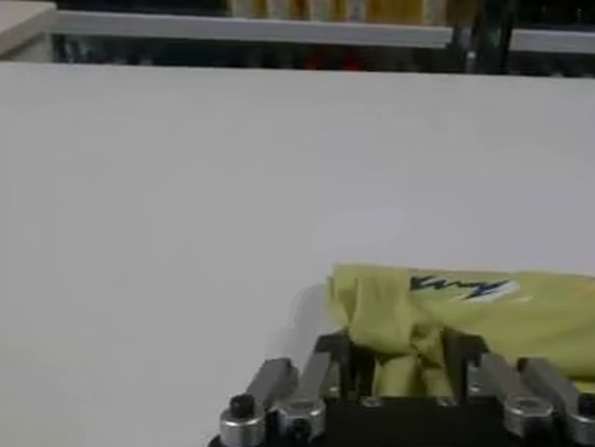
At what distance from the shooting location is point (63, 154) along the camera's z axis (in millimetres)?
396

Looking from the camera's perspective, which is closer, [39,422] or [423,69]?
[39,422]

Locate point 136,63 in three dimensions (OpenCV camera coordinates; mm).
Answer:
(-353, -356, 1222)

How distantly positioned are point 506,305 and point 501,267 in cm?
3.1

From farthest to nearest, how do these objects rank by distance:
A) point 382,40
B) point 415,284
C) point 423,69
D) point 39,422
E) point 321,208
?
point 423,69, point 382,40, point 321,208, point 415,284, point 39,422

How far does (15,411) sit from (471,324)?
198 mm

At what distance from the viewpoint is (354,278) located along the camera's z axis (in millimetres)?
263

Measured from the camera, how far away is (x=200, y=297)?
0.268 metres

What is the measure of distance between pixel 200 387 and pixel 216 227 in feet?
0.378

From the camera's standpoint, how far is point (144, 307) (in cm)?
26.4

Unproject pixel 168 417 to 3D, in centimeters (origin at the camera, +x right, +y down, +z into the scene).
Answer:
(-4.9, 7.5, 21.2)

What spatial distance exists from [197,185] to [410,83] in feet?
0.872

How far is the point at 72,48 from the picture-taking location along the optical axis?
1.239 meters

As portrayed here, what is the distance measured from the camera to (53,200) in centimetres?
34.4

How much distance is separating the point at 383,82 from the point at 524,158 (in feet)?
0.602

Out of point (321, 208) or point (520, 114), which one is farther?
point (520, 114)

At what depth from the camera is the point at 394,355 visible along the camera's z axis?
0.243 m

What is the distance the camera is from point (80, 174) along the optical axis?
0.370 m

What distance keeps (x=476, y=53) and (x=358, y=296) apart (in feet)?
2.603

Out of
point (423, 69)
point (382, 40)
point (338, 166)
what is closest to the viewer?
point (338, 166)

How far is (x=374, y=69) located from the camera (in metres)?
1.190

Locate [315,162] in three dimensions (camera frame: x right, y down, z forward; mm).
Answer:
(14, -44, 384)
